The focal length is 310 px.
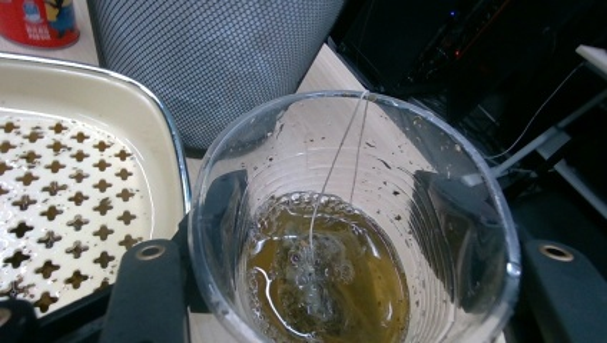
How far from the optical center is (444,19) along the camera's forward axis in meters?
1.484

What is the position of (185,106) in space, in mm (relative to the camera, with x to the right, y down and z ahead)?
(-102, -56, 270)

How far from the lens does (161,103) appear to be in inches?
6.33

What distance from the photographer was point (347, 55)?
72.79 inches

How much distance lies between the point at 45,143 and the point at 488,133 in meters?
2.379

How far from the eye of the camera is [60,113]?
0.161 metres

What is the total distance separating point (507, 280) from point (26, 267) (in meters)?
0.161

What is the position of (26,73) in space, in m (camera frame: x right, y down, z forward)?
(-0.133, -0.047, 0.149)

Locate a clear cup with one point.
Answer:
(354, 222)

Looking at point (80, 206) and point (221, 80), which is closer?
point (80, 206)

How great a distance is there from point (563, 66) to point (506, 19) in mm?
382

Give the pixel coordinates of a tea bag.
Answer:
(315, 275)

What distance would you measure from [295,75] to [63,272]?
227 millimetres

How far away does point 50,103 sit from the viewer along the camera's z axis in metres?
0.159

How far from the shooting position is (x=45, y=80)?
0.153m

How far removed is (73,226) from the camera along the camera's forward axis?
0.134 m

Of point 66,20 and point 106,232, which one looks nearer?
point 106,232

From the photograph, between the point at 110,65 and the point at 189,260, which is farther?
the point at 110,65

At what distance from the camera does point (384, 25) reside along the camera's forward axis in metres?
1.632
